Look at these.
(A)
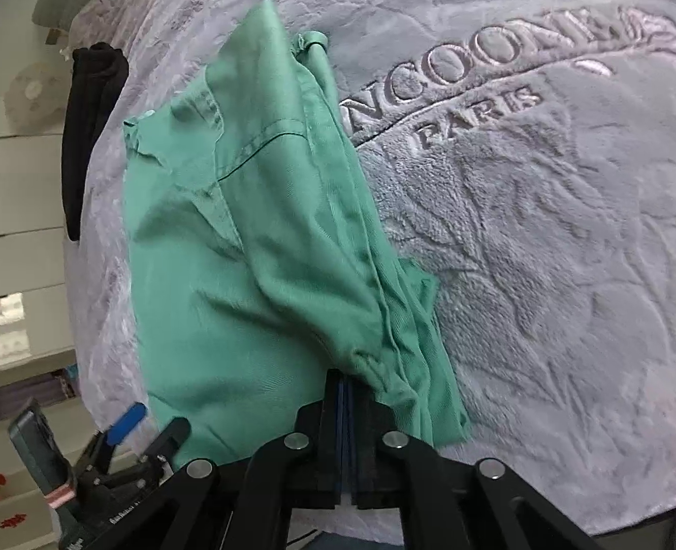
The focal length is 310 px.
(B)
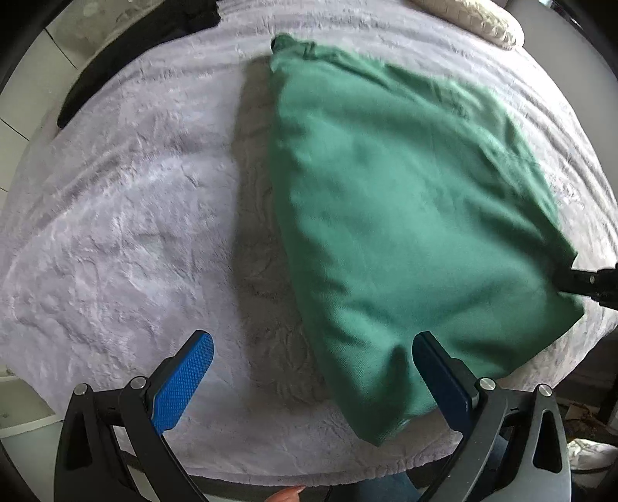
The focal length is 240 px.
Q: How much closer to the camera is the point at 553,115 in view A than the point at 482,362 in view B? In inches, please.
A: 0.9 in
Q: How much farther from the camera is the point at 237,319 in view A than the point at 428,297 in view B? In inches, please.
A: 1.9 in
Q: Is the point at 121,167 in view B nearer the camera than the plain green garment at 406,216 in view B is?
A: no
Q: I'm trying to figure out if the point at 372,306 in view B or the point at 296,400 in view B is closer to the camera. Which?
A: the point at 372,306 in view B
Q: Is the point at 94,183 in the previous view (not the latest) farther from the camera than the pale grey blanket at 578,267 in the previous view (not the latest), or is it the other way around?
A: the point at 94,183 in the previous view (not the latest)
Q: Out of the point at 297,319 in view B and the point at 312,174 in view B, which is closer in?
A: the point at 312,174 in view B
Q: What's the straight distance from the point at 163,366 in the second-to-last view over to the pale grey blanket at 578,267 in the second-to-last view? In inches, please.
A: 10.3 in
